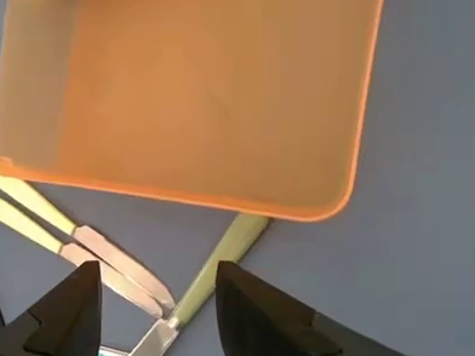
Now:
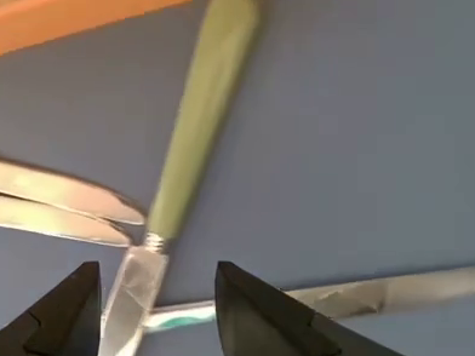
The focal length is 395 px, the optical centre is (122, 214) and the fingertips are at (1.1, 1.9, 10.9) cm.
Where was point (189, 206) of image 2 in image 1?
[200, 309]
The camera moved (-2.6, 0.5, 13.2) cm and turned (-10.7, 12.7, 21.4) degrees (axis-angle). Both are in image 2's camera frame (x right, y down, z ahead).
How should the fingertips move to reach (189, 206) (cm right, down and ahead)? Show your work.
Match in image 1: (200, 309)
Lens distortion: small
Corrected for the turn = (200, 309) rotated by (10.7, -12.7, -21.4) degrees = (127, 216)
Shift in x = 127 - 189 = -62 px
Pixels from centre = 127 - 122 = 5 px
Depth = (focal length * move right - pixels from centre * move ahead) / shift = (395 * (-2.6) - 5 * 13.2) / (-62) = (-1027 - 66) / (-62) = -1093 / (-62) = 17.6 cm
Right of the camera = (x - centre x) * depth / focal length = (189 - 122) * 17.6 / 395 = 3.0 cm
Down from the camera = (y - centre y) * depth / focal length = (206 - 214) * 17.6 / 395 = -0.4 cm
From the fingertips = (right, down, depth) - fingertips = (3.0, -0.4, 17.6) - (1.1, 1.9, 10.9) = (1.9, -2.3, 6.7) cm
Between the fingers? no
